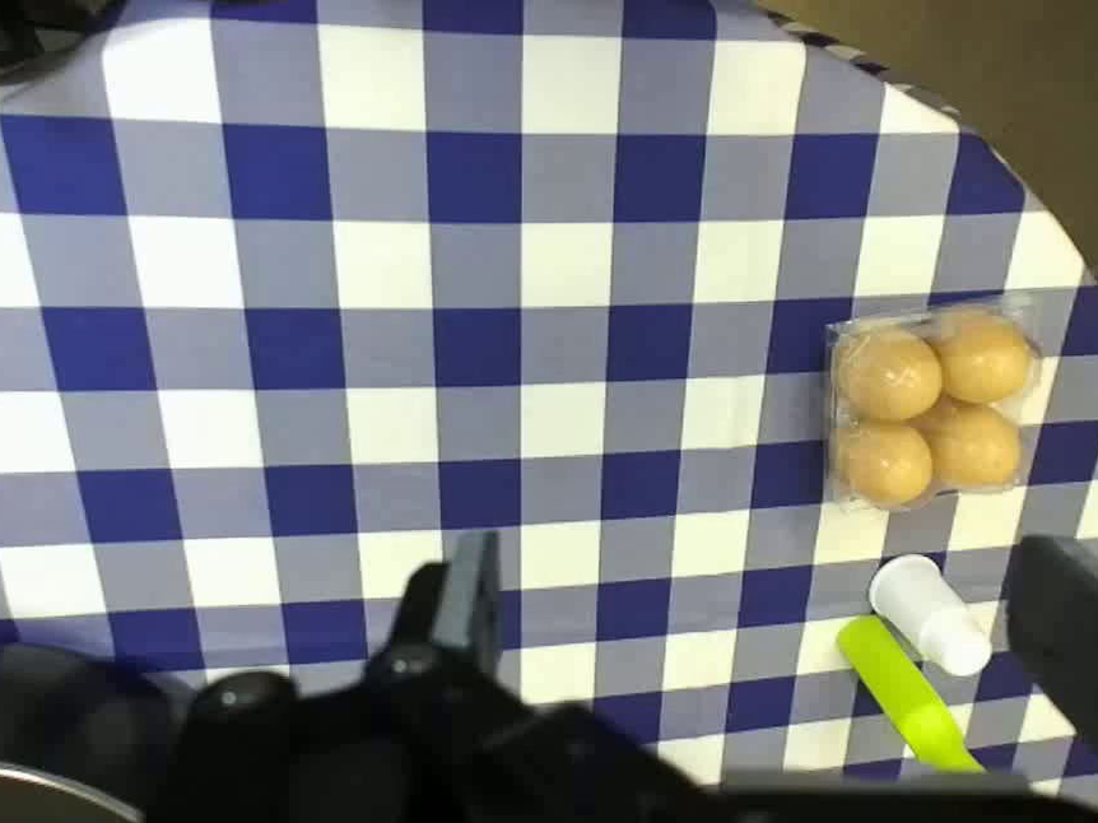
Operator: How long is the white bottle at [916, 600] in reality? I need it in millimeters.
Robot: 84 mm
Operator: Estimate the white bottle at [916, 600]'s real width, not how big it looks in the image. I need it in millimeters.
Robot: 39 mm
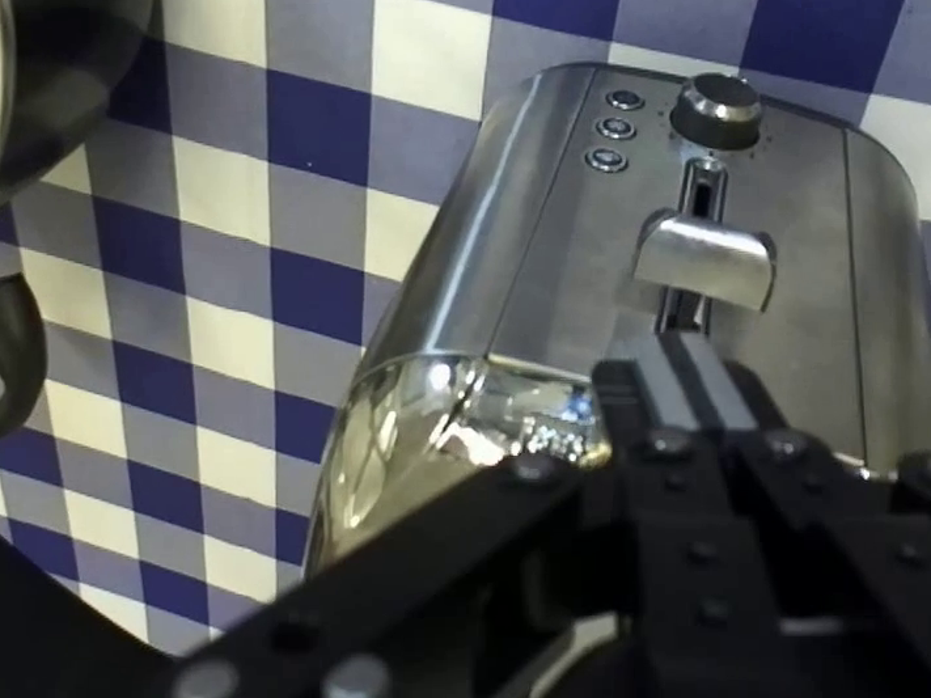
Operator: Estimate the knob at [716, 109]'s real width, not how big it looks in the image. I need it in millimeters.
Robot: 25 mm
